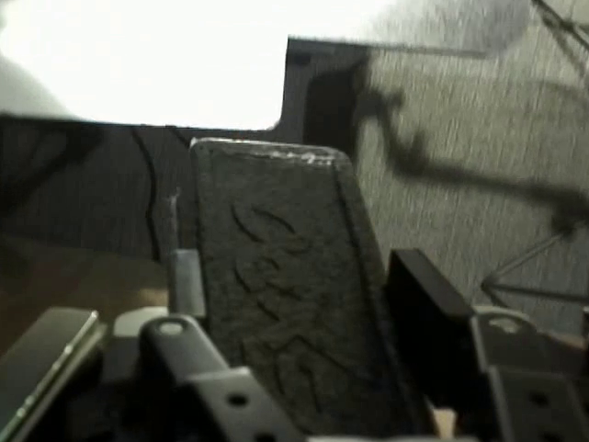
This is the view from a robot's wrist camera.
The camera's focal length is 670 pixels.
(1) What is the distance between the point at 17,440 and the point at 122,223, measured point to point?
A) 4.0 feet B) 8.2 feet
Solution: A
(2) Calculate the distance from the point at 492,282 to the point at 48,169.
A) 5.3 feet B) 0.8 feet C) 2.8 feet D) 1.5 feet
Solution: C
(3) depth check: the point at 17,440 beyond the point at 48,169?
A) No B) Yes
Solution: A
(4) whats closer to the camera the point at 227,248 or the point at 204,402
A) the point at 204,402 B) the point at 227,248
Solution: A
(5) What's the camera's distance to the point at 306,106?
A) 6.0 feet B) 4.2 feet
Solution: B
